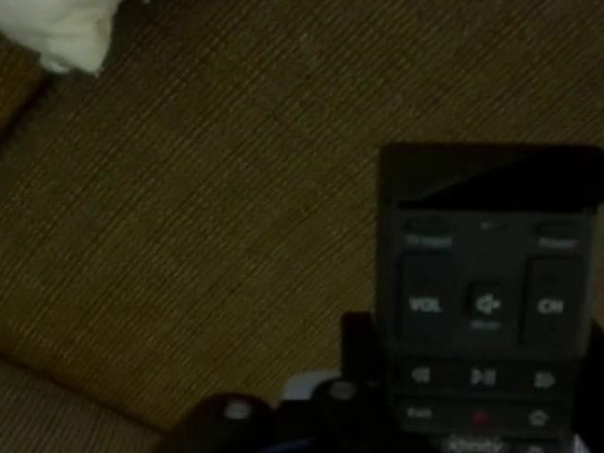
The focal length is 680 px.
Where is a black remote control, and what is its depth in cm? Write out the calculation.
Pixel: (487, 206)
Edge pixels: (379, 327), (588, 331)
Apparent size = sqrt((588 - 379)^2 + (331 - 327)^2) = 209 px
Actual size: about 4.2 cm
Distance from the camera = focal length * actual size / apparent size = 680 * 4.2 / 209 = 13.7 cm
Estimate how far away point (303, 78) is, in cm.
33.8
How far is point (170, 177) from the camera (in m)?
0.35
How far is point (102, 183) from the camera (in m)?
0.36
